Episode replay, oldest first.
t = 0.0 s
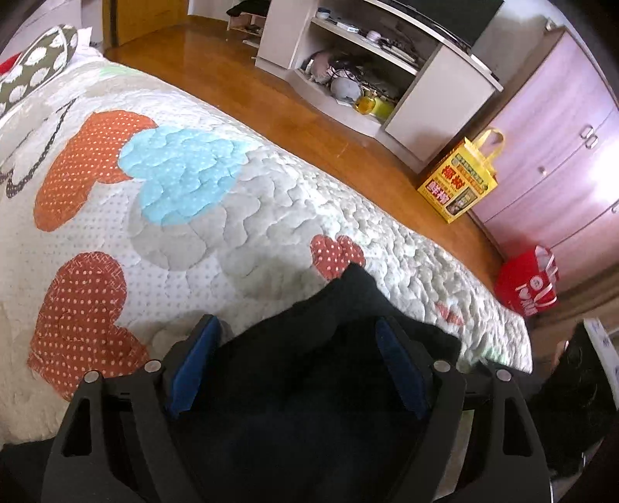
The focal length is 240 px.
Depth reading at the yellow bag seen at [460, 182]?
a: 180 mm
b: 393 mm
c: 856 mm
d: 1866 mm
c
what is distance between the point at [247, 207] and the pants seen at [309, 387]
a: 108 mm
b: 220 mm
a
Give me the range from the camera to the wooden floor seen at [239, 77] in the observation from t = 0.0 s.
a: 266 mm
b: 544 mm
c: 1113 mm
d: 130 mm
c
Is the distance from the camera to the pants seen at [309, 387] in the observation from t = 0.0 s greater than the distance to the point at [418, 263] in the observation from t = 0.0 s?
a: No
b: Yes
a
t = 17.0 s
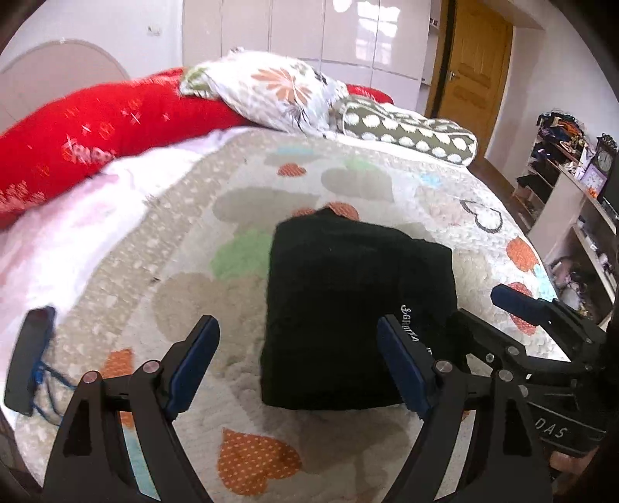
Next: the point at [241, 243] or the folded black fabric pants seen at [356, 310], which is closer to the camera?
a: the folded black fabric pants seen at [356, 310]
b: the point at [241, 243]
a
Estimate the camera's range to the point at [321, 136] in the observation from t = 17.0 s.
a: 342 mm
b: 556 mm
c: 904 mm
b
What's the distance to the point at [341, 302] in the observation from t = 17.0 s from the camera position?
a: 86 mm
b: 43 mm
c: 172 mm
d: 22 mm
c
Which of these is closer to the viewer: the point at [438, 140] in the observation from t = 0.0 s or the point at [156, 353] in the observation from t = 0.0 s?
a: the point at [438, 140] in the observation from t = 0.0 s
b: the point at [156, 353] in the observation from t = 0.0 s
b
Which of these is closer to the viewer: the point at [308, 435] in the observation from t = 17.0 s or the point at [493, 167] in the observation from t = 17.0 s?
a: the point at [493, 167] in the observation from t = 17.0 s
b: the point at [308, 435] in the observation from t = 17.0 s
b
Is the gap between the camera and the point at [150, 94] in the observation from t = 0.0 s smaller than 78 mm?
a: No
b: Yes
a
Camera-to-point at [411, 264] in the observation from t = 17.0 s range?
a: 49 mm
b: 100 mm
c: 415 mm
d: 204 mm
d
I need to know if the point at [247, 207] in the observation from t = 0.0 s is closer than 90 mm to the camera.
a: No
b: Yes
a
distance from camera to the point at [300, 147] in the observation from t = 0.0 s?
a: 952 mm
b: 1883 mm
a
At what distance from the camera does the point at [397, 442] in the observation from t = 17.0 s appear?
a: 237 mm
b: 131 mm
b
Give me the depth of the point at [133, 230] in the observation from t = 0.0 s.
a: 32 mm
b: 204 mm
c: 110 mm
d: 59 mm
c
